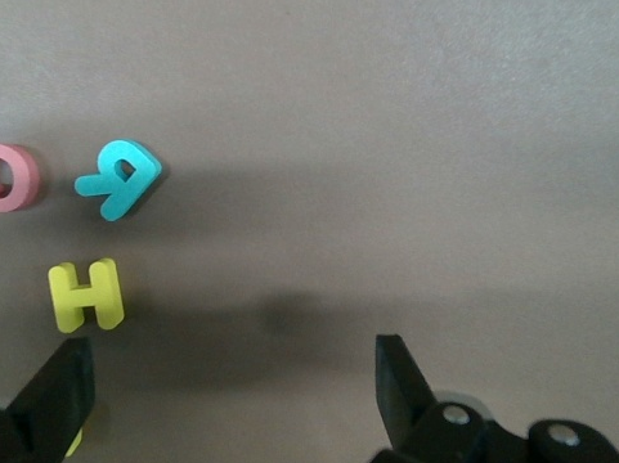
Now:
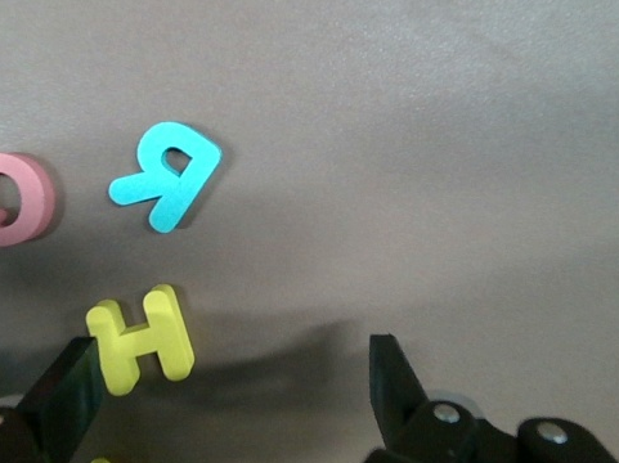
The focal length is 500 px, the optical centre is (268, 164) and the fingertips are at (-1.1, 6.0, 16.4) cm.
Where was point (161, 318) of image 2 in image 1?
[100, 283]
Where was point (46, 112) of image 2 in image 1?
[41, 118]
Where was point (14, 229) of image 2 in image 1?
[7, 201]
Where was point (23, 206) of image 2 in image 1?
[14, 186]
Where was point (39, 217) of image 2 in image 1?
[24, 195]
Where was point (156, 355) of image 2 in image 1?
[93, 308]
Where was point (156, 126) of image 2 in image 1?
[113, 142]
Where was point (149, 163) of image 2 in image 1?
[105, 169]
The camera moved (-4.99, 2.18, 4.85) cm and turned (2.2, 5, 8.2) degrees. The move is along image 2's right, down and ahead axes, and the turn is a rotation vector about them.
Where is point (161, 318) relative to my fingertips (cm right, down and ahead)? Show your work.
In image 1: (100, 283)
Lens distortion: small
With the camera's turn undone = (100, 283) rotated by (-2.2, -5, -8.2) degrees = (69, 335)
Disparity in x = 69 - 161 = -92 px
Pixels from centre = 69 - 268 = -199 px
Depth = (focal length × move right - pixels from centre × move ahead) / disparity = (500 × (-4.99) - (-199) × 4.85) / (-92) = (-2495 - (-965.15)) / (-92) = -1529.85 / (-92) = 16.6 cm
Right of the camera = (x - centre x) × depth / focal length = (161 - 268) × 16.6 / 500 = -3.6 cm
Down from the camera = (y - centre y) × depth / focal length = (318 - 164) × 16.6 / 500 = 5.1 cm
Offset = (right, down, depth) - fingertips = (-3.6, 5.1, 16.6) - (-1.1, 6.0, 16.4) = (-2.5, -0.9, 0.2) cm
Between the fingers? maybe
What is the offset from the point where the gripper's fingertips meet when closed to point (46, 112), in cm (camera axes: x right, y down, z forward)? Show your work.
In image 1: (41, 118)
Lens distortion: small
With the camera's turn undone = (41, 118) rotated by (-2.2, -5, -8.2) degrees = (-17, 173)
Disparity in x = -17 - 46 = -63 px
Pixels from centre = -17 - 268 = -285 px
Depth = (focal length × move right - pixels from centre × move ahead) / disparity = (500 × (-4.99) - (-285) × 4.85) / (-63) = (-2495 - (-1382.25)) / (-63) = -1112.75 / (-63) = 17.7 cm
Right of the camera = (x - centre x) × depth / focal length = (46 - 268) × 17.7 / 500 = -7.9 cm
Down from the camera = (y - centre y) × depth / focal length = (112 - 164) × 17.7 / 500 = -1.8 cm
Offset = (right, down, depth) - fingertips = (-7.9, -1.8, 17.7) - (-1.1, 6.0, 16.4) = (-6.8, -7.8, 1.3) cm
Between the fingers? no
